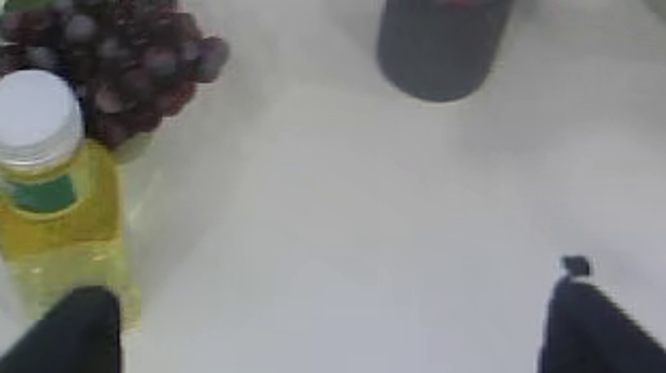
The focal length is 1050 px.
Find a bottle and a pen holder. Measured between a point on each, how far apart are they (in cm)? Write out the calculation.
Bottle: at (52, 190), depth ≈ 46.0 cm
Pen holder: at (436, 45), depth ≈ 64.3 cm
Offset in the image plane ≈ 20.2 cm
Depth offset = 64.3 − 46.0 = 18.3 cm
Total distance = √(offset in the image plane² + depth offset²) = √(20.2² + 18.3²) = 27.3 cm
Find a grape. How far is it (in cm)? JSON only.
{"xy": [214, 50], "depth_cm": 61.3}
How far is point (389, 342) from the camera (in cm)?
59.7
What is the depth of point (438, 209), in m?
0.645
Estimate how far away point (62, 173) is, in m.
0.455
